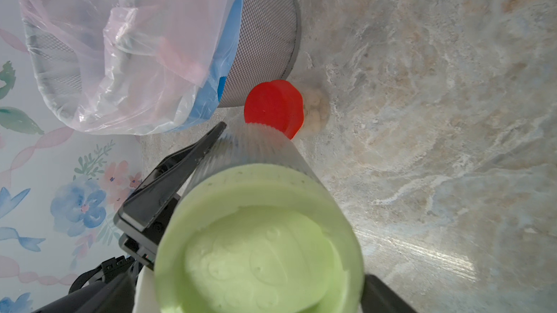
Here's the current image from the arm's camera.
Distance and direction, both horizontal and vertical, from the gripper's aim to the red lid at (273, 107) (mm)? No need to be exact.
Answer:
Right 24 mm and up 5 mm.
